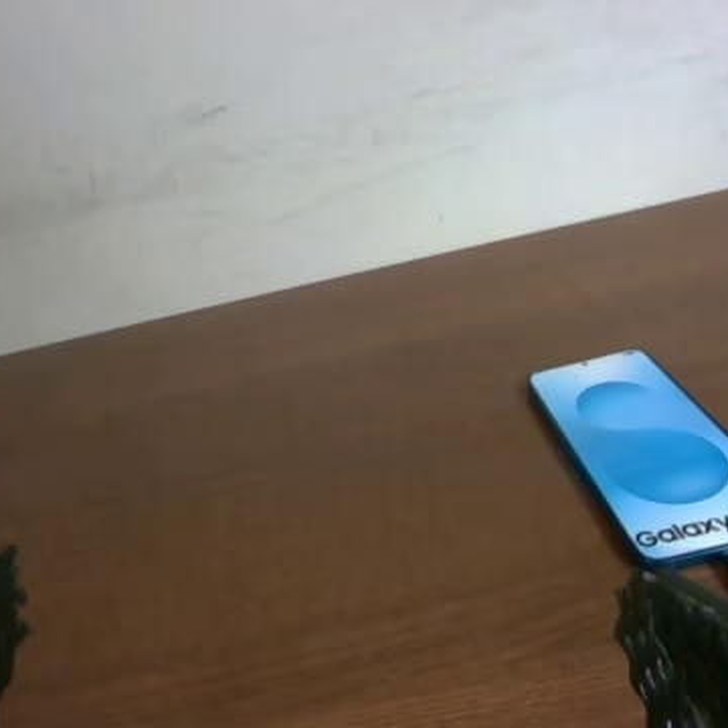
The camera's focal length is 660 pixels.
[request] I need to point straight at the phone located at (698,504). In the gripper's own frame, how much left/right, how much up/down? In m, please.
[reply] Right 0.168 m, down 0.117 m.
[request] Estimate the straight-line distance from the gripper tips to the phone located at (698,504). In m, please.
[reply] 0.267 m.
